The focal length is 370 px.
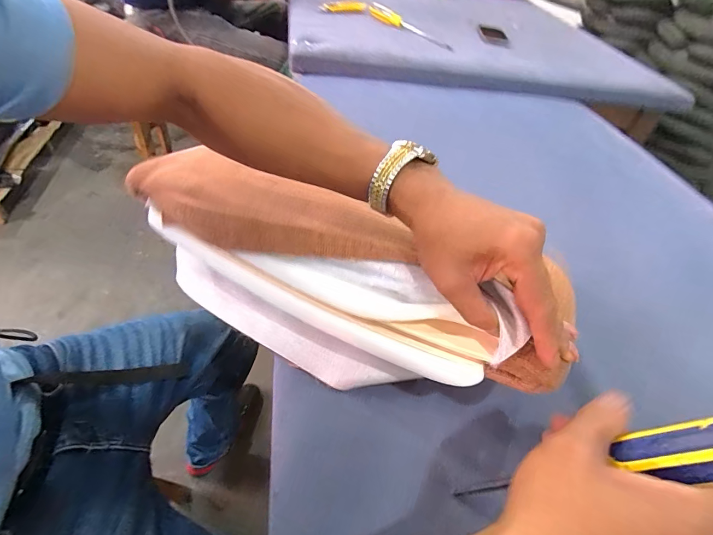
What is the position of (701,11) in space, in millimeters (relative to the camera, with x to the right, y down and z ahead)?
(1158, -859, 1231)

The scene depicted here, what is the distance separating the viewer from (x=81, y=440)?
17.24 inches

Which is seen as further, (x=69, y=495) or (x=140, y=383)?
(x=140, y=383)

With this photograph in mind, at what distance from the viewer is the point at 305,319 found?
326mm

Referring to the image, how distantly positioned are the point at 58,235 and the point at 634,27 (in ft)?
7.76

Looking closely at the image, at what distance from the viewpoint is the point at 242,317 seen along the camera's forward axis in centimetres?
37.6

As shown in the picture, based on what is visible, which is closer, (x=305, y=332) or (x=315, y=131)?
(x=315, y=131)

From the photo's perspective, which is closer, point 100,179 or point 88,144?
point 100,179

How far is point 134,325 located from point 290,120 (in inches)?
18.82

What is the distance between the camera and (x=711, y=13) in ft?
3.98

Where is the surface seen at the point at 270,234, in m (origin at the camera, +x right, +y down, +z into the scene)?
(-0.073, -0.028, 0.310)

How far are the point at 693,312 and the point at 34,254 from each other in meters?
1.72

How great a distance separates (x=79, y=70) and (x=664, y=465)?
1.424 ft

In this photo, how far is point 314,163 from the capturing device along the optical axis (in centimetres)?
28.6

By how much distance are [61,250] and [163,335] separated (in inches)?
40.78

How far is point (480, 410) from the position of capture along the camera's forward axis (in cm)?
33.3

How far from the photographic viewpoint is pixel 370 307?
296mm

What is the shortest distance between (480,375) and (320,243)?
16.0 centimetres

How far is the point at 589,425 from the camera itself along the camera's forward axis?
21.0 cm

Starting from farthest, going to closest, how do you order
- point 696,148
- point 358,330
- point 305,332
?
point 696,148 > point 305,332 > point 358,330

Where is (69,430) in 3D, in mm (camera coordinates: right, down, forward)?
(-345, 196, 442)

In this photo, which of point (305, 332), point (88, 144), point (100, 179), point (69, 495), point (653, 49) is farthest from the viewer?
point (88, 144)

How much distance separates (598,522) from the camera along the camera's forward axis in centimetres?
17.1
